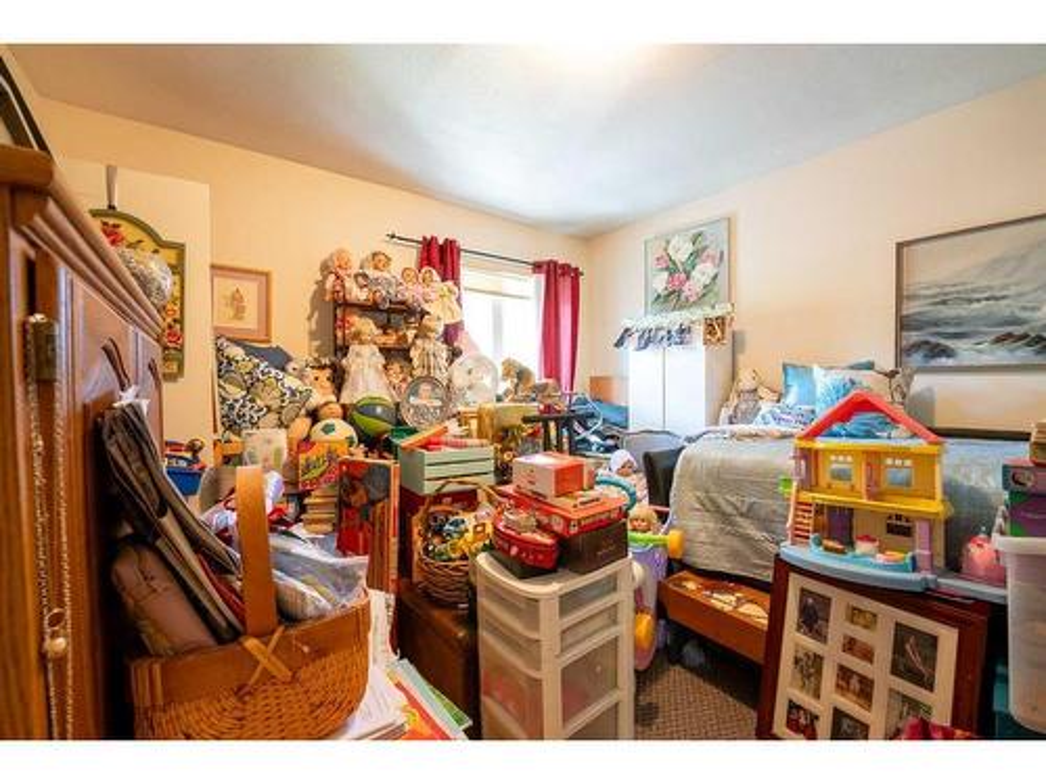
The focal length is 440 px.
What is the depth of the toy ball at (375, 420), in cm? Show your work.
Edge pixels: (347, 417), (397, 418)
True span ~ 24.0 cm
Span in pixels = sqrt((397 - 347)**2 + (418 - 417)**2) = 50 px
Distance from the camera = focal length * true span / span in pixels = 440 * 24.0 / 50 = 211.2 cm
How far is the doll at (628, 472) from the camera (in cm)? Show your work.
Edge pixels: (606, 464), (648, 500)
True span ~ 27.9 cm
Span in pixels = sqrt((648 - 606)**2 + (500 - 464)**2) = 55 px
Distance from the camera = focal length * true span / span in pixels = 440 * 27.9 / 55 = 223.2 cm
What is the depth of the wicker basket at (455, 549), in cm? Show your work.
Edge pixels: (469, 482), (437, 602)
True span ~ 35.5 cm
Span in pixels = sqrt((469 - 437)**2 + (602 - 482)**2) = 124 px
Distance from the camera = focal length * true span / span in pixels = 440 * 35.5 / 124 = 126.0 cm
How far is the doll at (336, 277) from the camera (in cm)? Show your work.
Edge pixels: (339, 248), (339, 301)
True span ~ 29.6 cm
Span in pixels = 301 - 248 = 53 px
Distance from the camera = focal length * true span / span in pixels = 440 * 29.6 / 53 = 245.7 cm
